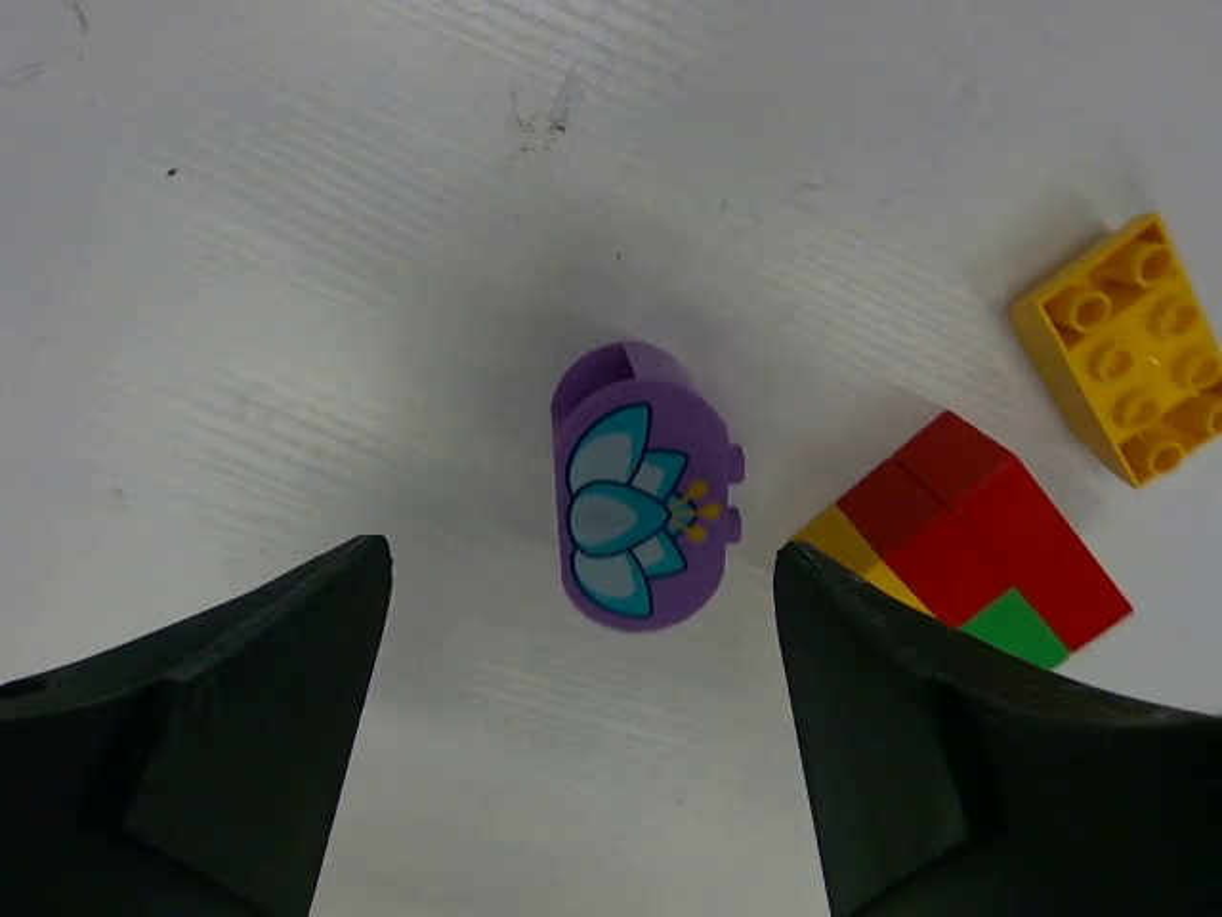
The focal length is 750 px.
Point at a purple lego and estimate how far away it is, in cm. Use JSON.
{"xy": [652, 463], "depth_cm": 15.9}
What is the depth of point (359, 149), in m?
0.158
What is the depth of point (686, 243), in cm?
17.3
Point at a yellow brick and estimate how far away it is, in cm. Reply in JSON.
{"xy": [1114, 333], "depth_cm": 17.2}
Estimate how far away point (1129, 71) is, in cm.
16.6
